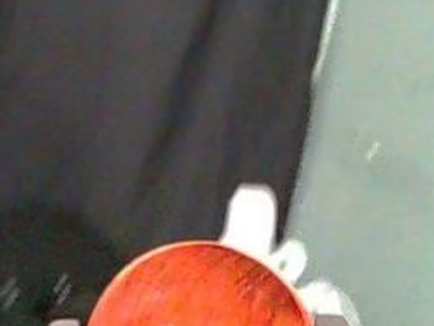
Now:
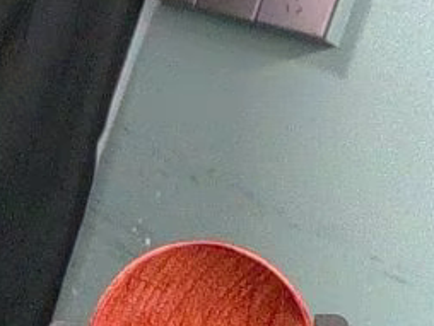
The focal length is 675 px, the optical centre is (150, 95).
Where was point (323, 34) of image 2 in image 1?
out of view
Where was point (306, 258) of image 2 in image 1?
out of view
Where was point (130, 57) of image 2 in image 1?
out of view
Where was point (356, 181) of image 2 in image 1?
out of view
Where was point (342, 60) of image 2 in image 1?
out of view
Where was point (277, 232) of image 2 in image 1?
out of view
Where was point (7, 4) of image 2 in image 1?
out of view
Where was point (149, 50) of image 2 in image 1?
out of view
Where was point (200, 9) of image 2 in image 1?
out of view
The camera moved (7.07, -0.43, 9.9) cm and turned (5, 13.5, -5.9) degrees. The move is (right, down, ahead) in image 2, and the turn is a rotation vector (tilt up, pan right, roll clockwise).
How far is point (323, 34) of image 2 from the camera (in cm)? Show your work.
Same point in image 1: out of view, so can't triangulate
Depth ≈ 70.5 cm
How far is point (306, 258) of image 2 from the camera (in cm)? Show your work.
Same point in image 1: out of view, so can't triangulate
Depth ≈ 71.6 cm
